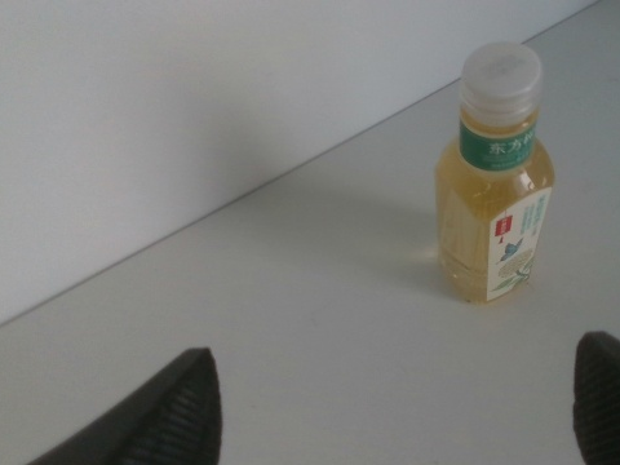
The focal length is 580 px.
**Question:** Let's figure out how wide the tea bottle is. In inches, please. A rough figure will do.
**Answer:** 3 inches

